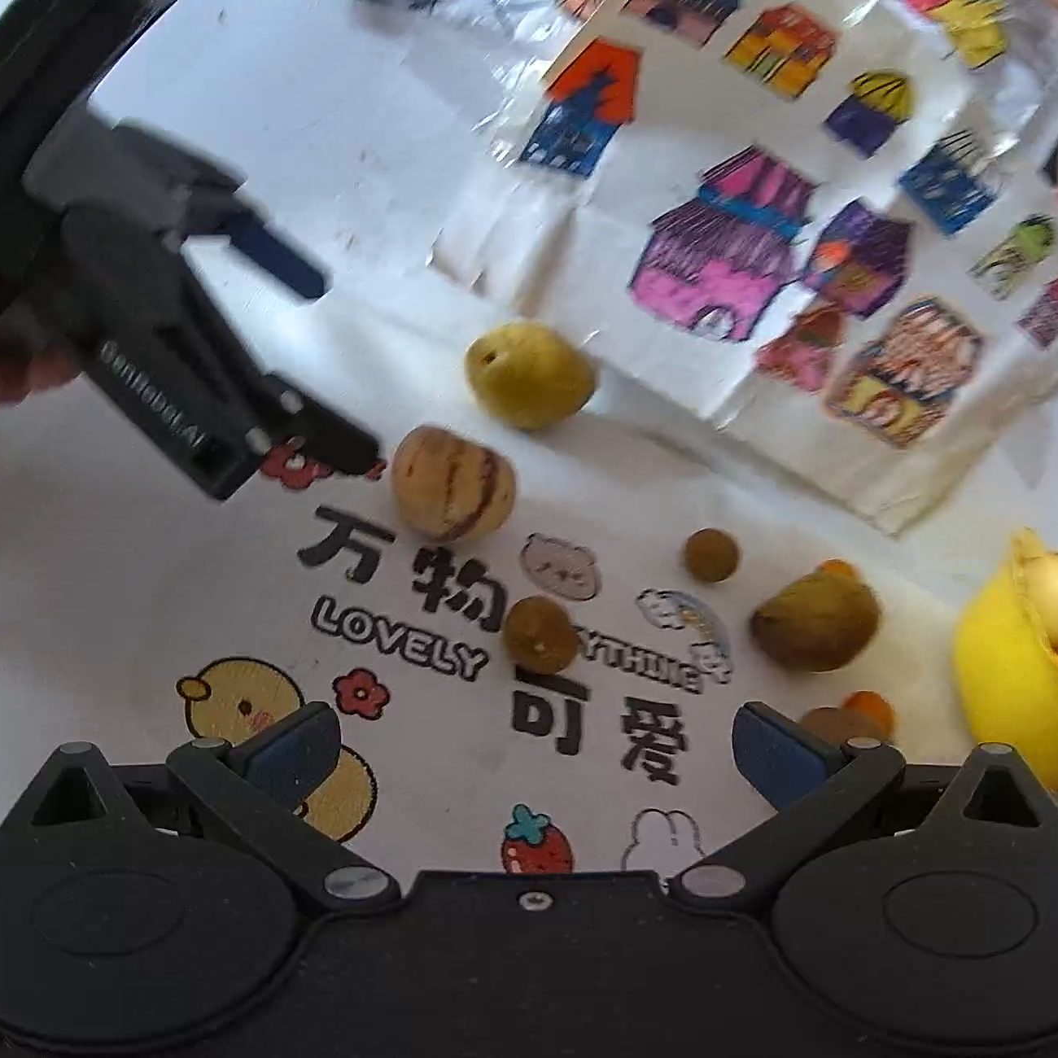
Prompt: Which way should the gripper drift, right or left, to steer clear of the printed cloth at (121,618)?
a: right
b: left
Response: a

Prompt: Should a centred tool travel towards or away from the left side of the frame to grab the printed cloth at (121,618)?
a: away from
b: towards
Response: b

